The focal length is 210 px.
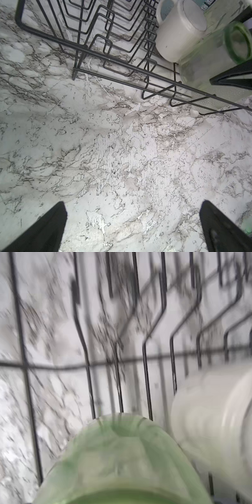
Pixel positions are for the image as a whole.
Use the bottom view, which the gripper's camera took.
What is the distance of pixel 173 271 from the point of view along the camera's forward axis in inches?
8.94

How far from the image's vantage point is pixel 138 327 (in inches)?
8.69

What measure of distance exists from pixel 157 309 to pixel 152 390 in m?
0.08

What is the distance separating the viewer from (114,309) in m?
0.22

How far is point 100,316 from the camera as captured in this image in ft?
0.72

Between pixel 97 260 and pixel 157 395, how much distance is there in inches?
5.45

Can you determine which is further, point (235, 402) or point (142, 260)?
point (142, 260)

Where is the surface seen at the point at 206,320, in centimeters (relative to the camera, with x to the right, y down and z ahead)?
(8.2, -5.4, 22.8)

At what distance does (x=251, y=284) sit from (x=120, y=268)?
13.7 cm

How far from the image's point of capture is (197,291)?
0.23 m

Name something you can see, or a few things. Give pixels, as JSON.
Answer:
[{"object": "tall green cup", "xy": [121, 464]}]

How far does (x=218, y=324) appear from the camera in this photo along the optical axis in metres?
0.23

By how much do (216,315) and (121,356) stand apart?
0.348 ft

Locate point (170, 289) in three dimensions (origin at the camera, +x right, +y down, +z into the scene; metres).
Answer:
(0.045, -0.082, 0.226)

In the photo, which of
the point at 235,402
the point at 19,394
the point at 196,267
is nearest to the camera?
the point at 235,402

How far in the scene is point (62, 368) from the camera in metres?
0.21

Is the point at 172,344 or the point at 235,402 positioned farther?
the point at 172,344

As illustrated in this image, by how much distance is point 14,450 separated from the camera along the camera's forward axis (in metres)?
0.20
